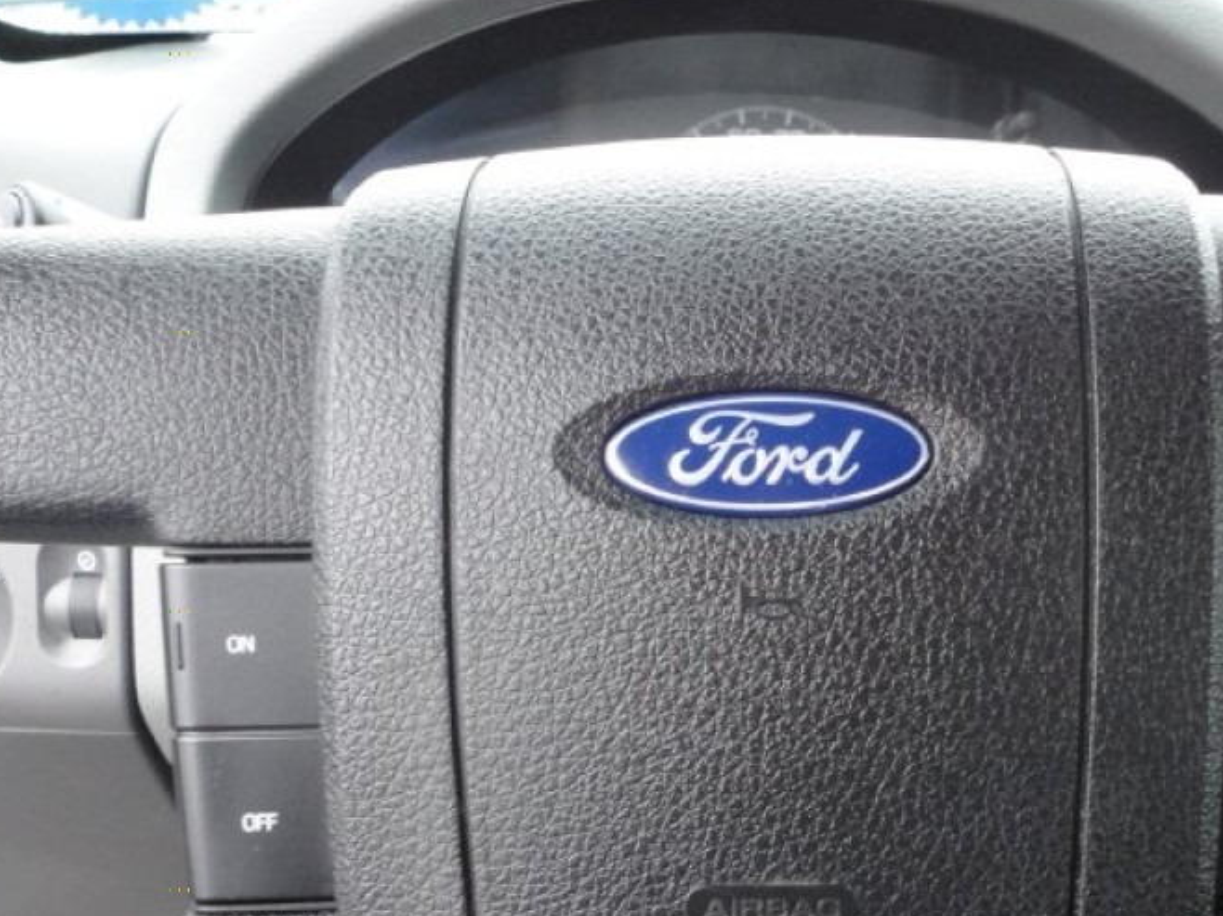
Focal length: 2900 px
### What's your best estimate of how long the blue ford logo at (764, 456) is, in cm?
5.8

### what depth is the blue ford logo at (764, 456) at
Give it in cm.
52.3

